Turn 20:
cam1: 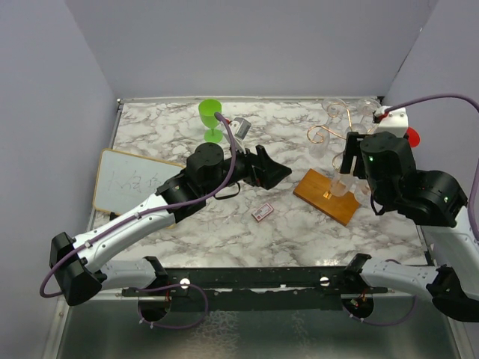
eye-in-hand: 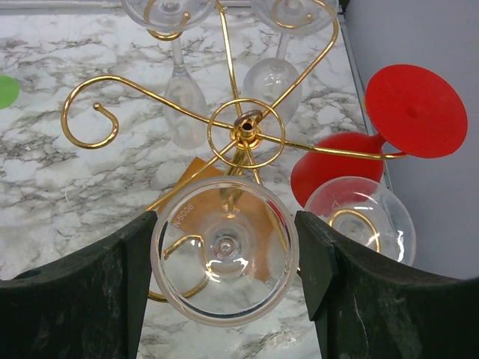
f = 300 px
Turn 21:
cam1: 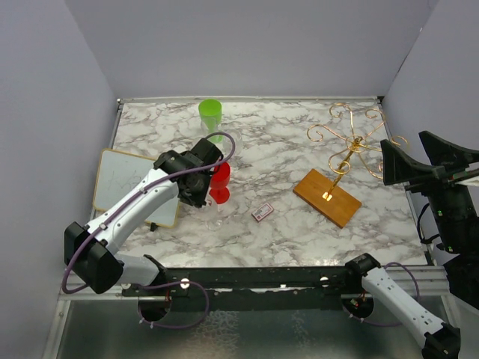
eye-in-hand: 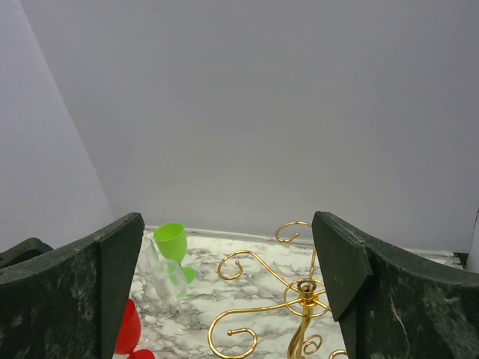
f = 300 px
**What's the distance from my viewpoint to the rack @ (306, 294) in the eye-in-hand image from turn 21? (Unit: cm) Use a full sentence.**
The z-distance from the camera to the rack @ (306, 294) in the eye-in-hand image from turn 21 is 34.1 cm.

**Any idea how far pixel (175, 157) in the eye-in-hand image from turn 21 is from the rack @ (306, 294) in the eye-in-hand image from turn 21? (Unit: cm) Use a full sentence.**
distance from pixel (175, 157) in the eye-in-hand image from turn 21 to the rack @ (306, 294) in the eye-in-hand image from turn 21 is roughly 69.9 cm

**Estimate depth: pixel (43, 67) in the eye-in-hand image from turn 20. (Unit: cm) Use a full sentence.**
The depth at pixel (43, 67) in the eye-in-hand image from turn 20 is 57.3 cm.

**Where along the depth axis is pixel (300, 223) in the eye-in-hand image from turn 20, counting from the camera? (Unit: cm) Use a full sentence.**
Pixel (300, 223) in the eye-in-hand image from turn 20 lies at roughly 14.3 cm from the camera.

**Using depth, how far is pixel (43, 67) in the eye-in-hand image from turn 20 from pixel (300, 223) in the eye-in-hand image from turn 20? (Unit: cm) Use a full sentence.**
The vector from pixel (43, 67) in the eye-in-hand image from turn 20 to pixel (300, 223) in the eye-in-hand image from turn 20 has a length of 64.7 cm.

